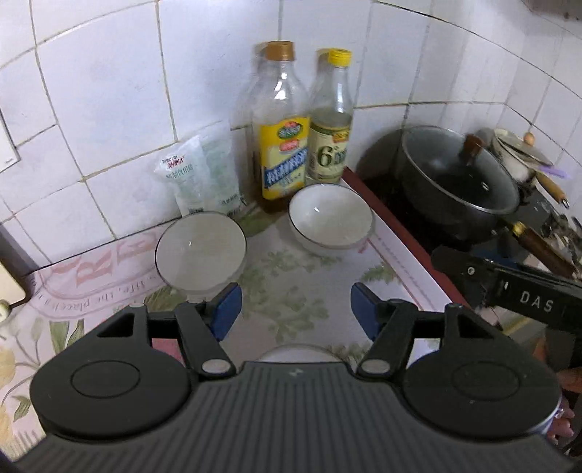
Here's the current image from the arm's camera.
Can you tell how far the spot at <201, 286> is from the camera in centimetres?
30.0
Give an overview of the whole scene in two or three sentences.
White bowls sit on a surface covered with a floral, leaf-printed cloth, in front of a wall of white tiles. Two bottles with yellow labels and a clear plastic bag stand at the back, and a dark pot with a lid is on the right. Black gripper parts fill the bottom of the view, and part of a person's hand shows at the right edge.
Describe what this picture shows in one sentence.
A black two-fingered gripper hovers over white bowls on a leaf-patterned tablecloth, with two bottles standing against a white tiled wall.
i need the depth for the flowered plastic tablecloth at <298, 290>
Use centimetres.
35.3
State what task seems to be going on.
The gripper seems to be handling or arranging the white bowls.
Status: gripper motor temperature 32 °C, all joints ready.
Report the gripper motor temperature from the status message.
32 °C
